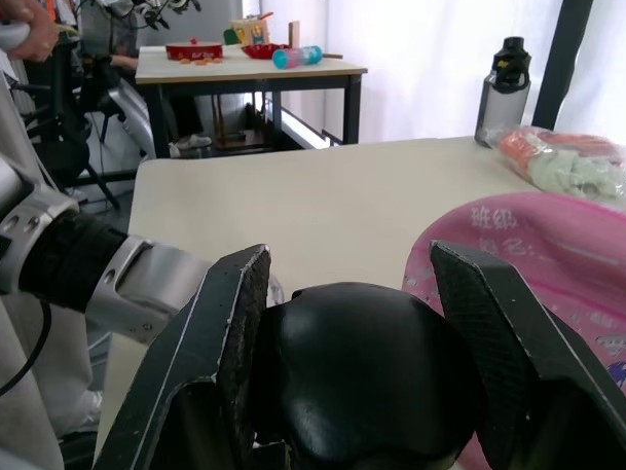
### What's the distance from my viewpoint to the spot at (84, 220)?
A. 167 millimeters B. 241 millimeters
B

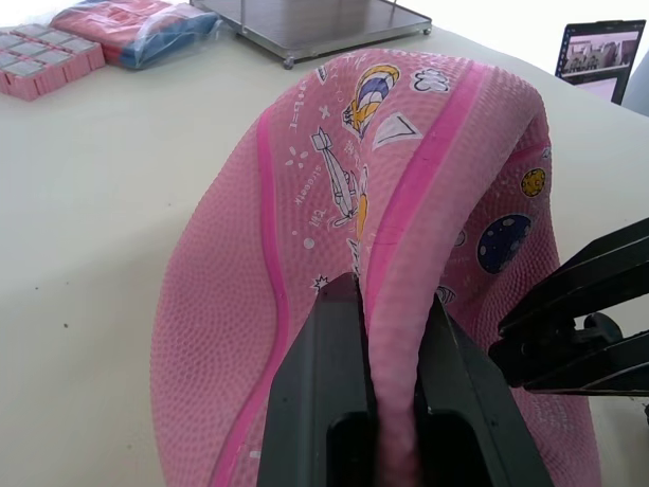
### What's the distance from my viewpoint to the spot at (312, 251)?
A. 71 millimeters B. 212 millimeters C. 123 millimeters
C

